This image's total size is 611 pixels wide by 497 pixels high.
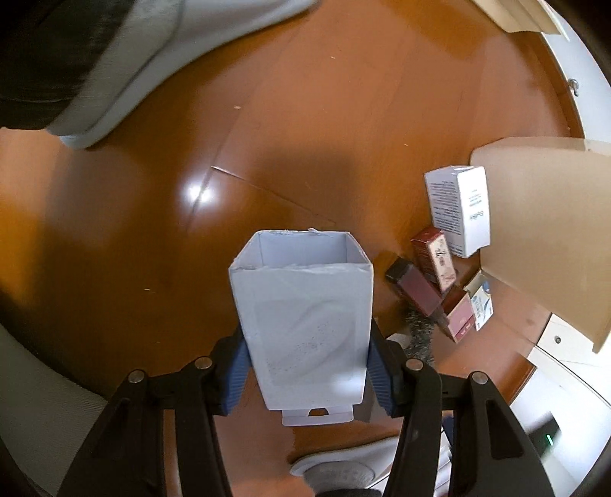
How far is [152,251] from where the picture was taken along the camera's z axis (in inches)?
7.16

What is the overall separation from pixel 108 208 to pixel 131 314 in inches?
4.30

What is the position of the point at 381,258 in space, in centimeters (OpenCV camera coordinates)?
(8.4, -0.1, 23.9)

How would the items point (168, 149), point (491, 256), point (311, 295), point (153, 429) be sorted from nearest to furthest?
point (153, 429)
point (311, 295)
point (168, 149)
point (491, 256)

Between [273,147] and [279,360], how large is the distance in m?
0.165

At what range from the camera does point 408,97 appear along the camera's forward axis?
19.2 centimetres

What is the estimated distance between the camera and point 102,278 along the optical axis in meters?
0.173

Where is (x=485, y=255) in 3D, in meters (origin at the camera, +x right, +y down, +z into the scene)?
(0.259, -0.005, 0.259)

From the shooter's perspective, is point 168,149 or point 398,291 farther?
point 398,291

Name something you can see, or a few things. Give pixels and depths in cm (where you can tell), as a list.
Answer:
- beige bin [542,229]
- open white carton [303,310]: 8.8 cm

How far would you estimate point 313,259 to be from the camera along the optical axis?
13.3cm

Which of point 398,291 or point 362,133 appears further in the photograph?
point 398,291

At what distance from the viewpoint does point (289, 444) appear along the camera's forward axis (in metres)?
0.317

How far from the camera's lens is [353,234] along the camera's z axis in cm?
22.4

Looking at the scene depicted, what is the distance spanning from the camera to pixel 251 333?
92mm

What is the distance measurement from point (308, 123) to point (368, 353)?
185 millimetres

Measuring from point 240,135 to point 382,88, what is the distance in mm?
153

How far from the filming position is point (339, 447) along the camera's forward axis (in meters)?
0.361
